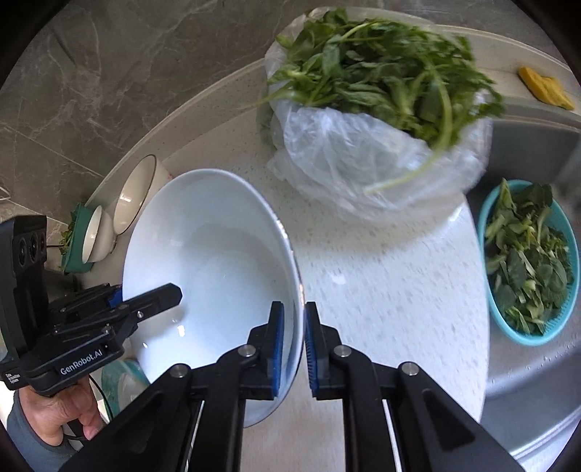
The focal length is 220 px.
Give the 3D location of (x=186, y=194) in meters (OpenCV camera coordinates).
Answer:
(-0.072, -0.039, 0.138)

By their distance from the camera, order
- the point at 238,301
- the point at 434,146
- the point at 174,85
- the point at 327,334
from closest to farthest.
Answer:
the point at 327,334 → the point at 434,146 → the point at 238,301 → the point at 174,85

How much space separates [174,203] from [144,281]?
6.7 cm

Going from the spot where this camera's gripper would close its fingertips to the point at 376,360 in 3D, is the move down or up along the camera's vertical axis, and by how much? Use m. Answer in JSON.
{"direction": "down", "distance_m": 0.037}

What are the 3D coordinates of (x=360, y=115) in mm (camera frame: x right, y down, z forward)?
(37, -74, 100)

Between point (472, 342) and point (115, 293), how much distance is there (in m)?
0.27

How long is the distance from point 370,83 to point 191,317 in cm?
20.9

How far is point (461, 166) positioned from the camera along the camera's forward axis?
0.321 ft

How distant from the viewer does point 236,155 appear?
0.24m

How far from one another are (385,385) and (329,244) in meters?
0.12

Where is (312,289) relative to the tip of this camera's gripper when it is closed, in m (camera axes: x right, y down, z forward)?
(0.015, -0.009, 0.031)

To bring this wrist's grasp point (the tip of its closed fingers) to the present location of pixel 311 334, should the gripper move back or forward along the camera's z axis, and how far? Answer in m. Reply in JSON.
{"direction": "back", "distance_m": 0.043}

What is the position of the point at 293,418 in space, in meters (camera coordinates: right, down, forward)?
(0.001, 0.130, 0.139)

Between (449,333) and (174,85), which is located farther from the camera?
(174,85)

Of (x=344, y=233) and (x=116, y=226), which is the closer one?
(x=344, y=233)

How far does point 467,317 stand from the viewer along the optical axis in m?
0.11

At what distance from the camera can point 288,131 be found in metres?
0.11

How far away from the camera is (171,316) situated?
16.0 cm

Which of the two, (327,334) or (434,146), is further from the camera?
(434,146)

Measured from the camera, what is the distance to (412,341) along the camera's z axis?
122 millimetres

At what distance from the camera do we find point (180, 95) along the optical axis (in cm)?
21.9

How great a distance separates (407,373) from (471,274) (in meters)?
0.10

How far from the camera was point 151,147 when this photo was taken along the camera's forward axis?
0.29m

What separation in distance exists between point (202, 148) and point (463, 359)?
1.213 ft

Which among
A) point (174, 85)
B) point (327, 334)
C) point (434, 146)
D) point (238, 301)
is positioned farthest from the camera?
point (174, 85)

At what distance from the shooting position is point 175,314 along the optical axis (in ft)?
0.53

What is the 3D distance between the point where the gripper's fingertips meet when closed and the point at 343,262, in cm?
5.4
